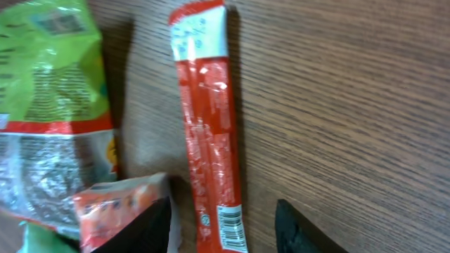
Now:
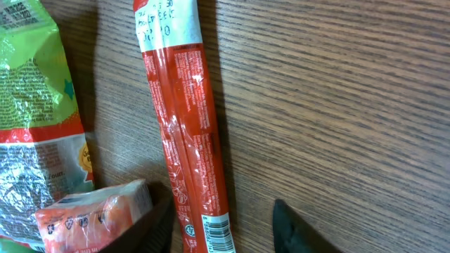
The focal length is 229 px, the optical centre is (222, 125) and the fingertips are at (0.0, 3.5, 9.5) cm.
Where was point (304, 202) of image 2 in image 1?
[309, 197]
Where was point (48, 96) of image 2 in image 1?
[86, 95]
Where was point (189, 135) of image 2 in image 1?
[211, 134]
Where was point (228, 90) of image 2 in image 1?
[246, 96]
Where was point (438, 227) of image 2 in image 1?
[423, 222]
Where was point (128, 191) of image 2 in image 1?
[153, 181]
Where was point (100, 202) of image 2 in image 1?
[130, 189]
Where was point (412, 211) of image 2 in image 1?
[401, 208]
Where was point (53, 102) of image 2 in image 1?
[90, 100]
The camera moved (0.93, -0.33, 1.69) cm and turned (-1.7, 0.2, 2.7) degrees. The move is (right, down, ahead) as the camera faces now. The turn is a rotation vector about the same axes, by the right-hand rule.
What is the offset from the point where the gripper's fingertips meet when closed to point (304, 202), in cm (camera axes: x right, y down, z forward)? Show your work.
In image 1: (309, 197)
Lens distortion: small
Without the rotation = (309, 197) rotated by (1.7, -0.2, -2.7) degrees = (310, 185)
Disparity in y = 185 - 202 = -17 px
Pixels from centre = 185 - 125 = 60 px
Depth = (focal length * move down - pixels from centre * move ahead) / disparity = (229 * (-0.33) - 60 * 1.69) / (-17) = (-75.57 - 101.4) / (-17) = -176.97 / (-17) = 10.4 cm
Right of the camera = (x - centre x) * depth / focal length = (304 - 222) * 10.4 / 229 = 3.7 cm
Down from the camera = (y - centre y) * depth / focal length = (202 - 125) * 10.4 / 229 = 3.5 cm
Offset = (right, down, depth) - fingertips = (3.7, 3.5, 10.4) - (0.0, 3.5, 9.5) = (3.7, 0.0, 0.9) cm
Would the fingertips close on that exact spot? maybe
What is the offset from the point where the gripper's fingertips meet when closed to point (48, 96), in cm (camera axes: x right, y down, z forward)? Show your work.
In image 1: (86, 95)
Lens distortion: small
Without the rotation = (86, 95) rotated by (1.7, -0.2, -2.7) degrees = (83, 95)
Disparity in x = 83 - 48 = 35 px
Pixels from centre = 83 - 222 = -139 px
Depth = (focal length * move right - pixels from centre * move ahead) / disparity = (229 * 0.93 - (-139) * 1.69) / 35 = (212.97 - (-234.91)) / 35 = 447.88 / 35 = 12.8 cm
Right of the camera: about -9.9 cm
Down from the camera: about -1.7 cm
Offset = (right, down, depth) - fingertips = (-9.9, -1.7, 12.8) - (0.0, 3.5, 9.5) = (-9.9, -5.2, 3.3) cm
Would the fingertips close on that exact spot? no
